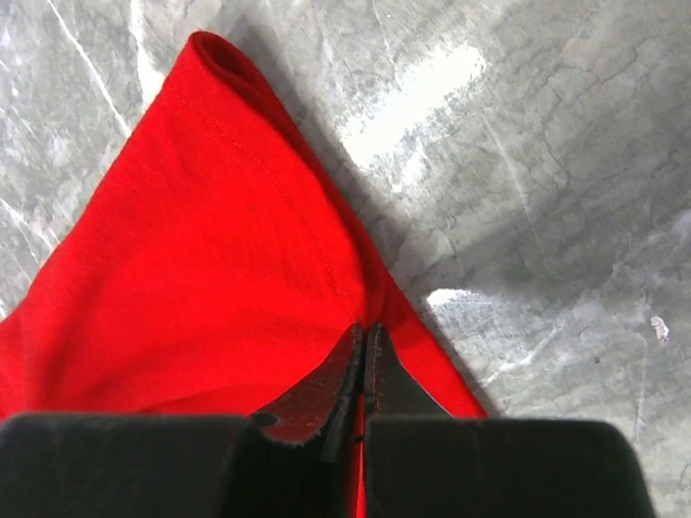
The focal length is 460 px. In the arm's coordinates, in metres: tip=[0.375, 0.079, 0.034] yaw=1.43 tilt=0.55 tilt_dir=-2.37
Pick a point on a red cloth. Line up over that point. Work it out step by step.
Red cloth: pixel (217, 264)
Spot straight below the gripper: (385, 314)
Error right in the image ≈ -0.072 m
Error up in the image ≈ 0.004 m
Image right, in the arm's axes = (cos(yaw), sin(yaw)) = (cos(1.43), sin(1.43)) = (0.140, 0.990)
Image up, in the arm's axes = (-sin(yaw), cos(yaw)) = (-0.990, 0.140)
Move = error right × image right + error up × image up = -0.072 × (0.140, 0.990) + 0.004 × (-0.990, 0.140) = (-0.014, -0.071) m
New position = tip + move = (0.375, 0.079) + (-0.014, -0.071) = (0.361, 0.008) m
Length of the move = √((-0.014)² + (-0.071)²) = 0.072 m
Lined up to begin with (within 0.02 m)? 0.072 ≥ 0.02, so no
